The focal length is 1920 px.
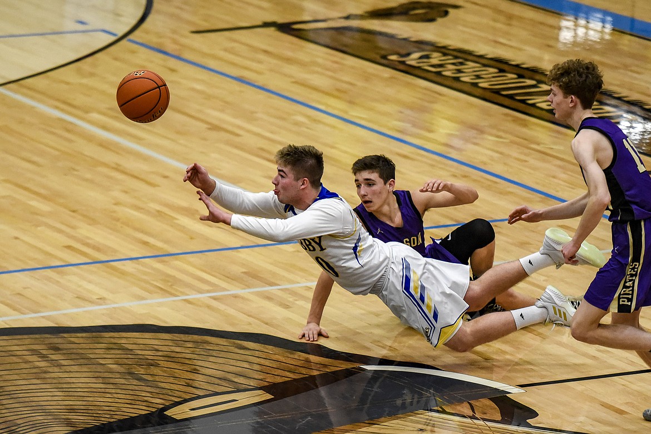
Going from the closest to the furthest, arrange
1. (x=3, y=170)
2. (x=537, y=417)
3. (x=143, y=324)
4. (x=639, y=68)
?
(x=537, y=417) < (x=143, y=324) < (x=3, y=170) < (x=639, y=68)

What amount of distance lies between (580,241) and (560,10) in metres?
23.5

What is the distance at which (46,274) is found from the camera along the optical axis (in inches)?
526

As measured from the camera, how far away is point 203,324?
1217 centimetres

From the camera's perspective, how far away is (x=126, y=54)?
24.8 meters

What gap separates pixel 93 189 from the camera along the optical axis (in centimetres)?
1664

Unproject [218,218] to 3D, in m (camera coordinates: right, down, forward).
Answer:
(-0.54, 0.01, 9.80)

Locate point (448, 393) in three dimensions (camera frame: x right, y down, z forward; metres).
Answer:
(0.68, 0.98, 10.69)

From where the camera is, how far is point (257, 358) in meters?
11.3

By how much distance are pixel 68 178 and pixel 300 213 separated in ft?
23.0

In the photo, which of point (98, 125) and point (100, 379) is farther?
point (98, 125)

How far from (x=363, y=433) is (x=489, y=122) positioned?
491 inches

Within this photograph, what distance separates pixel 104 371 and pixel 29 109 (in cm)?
1019

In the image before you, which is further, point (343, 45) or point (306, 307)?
point (343, 45)

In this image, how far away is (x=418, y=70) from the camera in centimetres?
2537

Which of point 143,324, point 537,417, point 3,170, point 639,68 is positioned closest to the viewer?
point 537,417

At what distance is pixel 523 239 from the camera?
51.4 feet

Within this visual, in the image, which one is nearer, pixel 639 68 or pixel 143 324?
pixel 143 324

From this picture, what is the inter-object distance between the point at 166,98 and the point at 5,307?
70.4 inches

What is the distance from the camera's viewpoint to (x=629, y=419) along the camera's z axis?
10.3m

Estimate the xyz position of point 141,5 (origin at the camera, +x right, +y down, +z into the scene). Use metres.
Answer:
(-2.92, -3.35, 30.44)

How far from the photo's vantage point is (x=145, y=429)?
952 cm

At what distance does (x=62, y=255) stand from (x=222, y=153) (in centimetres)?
497
